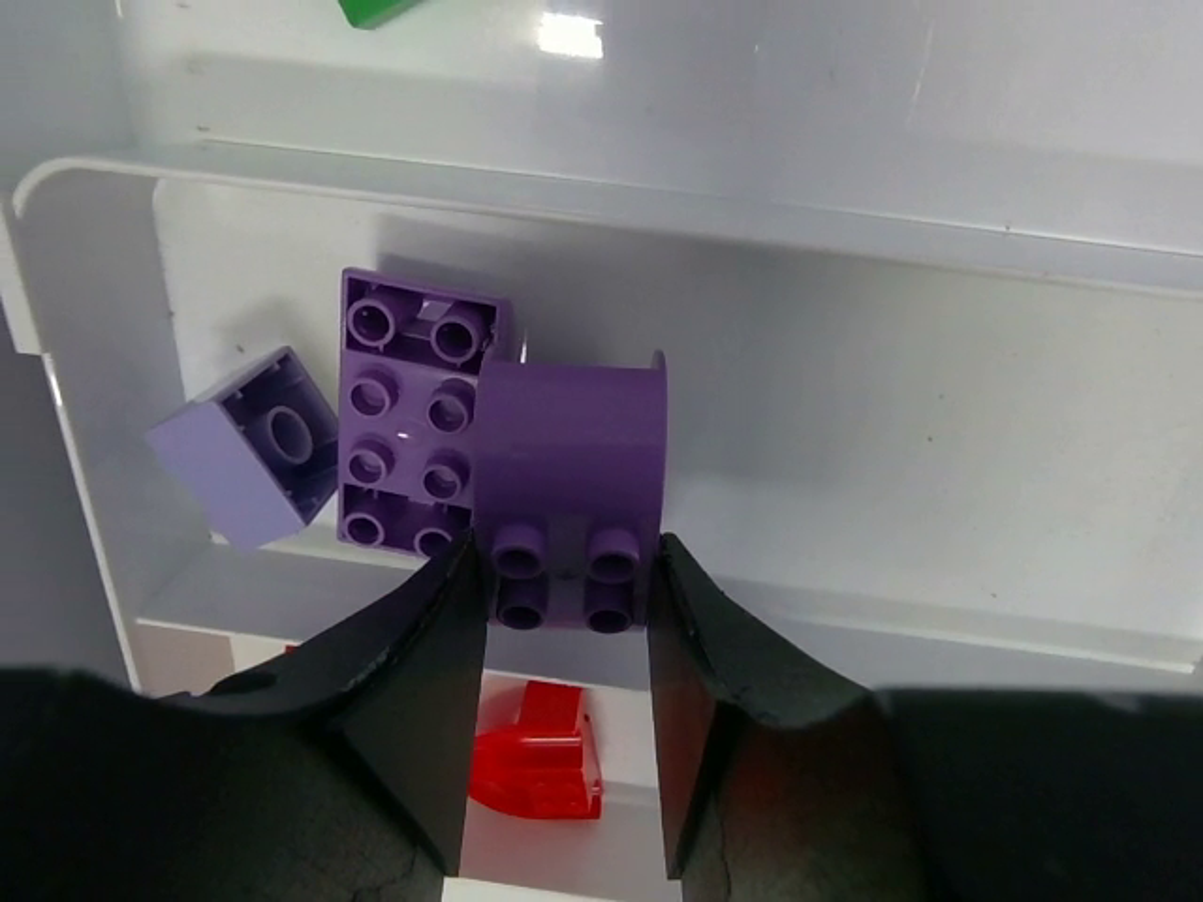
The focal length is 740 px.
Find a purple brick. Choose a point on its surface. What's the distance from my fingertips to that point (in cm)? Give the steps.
Where the fingertips would meet: at (569, 543), depth ≈ 14.9 cm
Purple brick: at (252, 446), depth ≈ 14.8 cm
Forward = object depth - fingertip depth = 14.8 - 14.9 = -0.1 cm
Right of the fingertips ≈ -6.4 cm
Down from the fingertips ≈ -2.0 cm
Total distance = √(forward² + right² + down²) = √((-0.1)² + (-6.4)² + (-2.0)²) = 6.7 cm
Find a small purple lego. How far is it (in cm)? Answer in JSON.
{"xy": [420, 342], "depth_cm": 14.8}
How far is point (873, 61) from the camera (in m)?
0.133
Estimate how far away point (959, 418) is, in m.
0.162
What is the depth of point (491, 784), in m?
0.211
